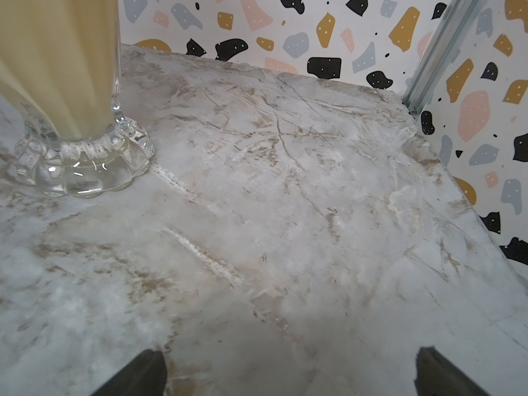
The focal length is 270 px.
- the creamy yellow vase sideways distance from gripper: Left 12.3 cm.
- Cam view up-or-down from the gripper axis for the creamy yellow vase: Up.
- the creamy yellow vase forward offset from the fingertips along the approach axis: 8.4 cm.
